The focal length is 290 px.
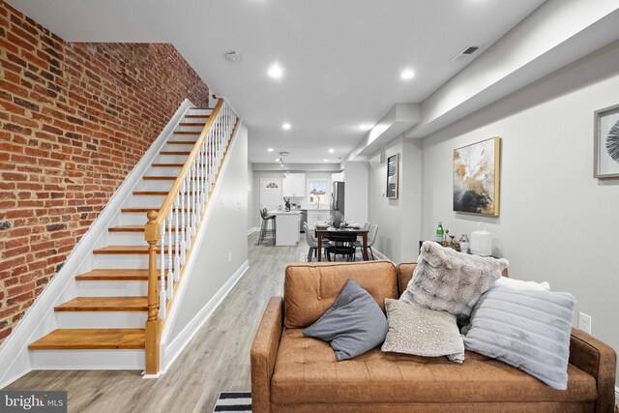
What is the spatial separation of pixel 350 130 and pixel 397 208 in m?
1.83

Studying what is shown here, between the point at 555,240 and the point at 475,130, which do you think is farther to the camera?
the point at 475,130

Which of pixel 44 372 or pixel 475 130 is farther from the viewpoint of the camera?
pixel 475 130

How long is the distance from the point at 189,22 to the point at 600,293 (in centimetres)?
346

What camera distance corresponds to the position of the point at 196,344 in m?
2.54

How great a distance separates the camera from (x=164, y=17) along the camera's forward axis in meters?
2.15

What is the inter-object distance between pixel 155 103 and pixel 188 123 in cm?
66

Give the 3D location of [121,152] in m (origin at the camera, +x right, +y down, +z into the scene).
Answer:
(-2.16, -0.62, 3.30)

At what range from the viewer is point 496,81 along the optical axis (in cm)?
246

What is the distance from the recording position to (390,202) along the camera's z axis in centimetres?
560

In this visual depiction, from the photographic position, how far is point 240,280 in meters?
4.54

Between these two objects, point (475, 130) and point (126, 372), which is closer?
point (126, 372)

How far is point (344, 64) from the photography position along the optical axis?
290 cm

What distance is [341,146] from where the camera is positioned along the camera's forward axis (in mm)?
7496

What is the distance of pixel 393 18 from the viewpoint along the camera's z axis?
7.04 feet

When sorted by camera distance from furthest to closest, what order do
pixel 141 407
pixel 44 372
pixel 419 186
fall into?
pixel 419 186, pixel 44 372, pixel 141 407

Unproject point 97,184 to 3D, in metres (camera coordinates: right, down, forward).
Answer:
(-2.16, -0.23, 2.93)

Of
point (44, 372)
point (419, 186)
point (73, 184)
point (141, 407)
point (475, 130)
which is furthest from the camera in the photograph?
point (419, 186)

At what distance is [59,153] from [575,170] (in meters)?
4.01

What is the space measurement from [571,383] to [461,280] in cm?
62

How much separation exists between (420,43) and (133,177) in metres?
3.44

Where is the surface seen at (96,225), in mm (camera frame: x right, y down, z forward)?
(-2140, 194, 2887)

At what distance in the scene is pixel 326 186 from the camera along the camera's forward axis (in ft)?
36.7
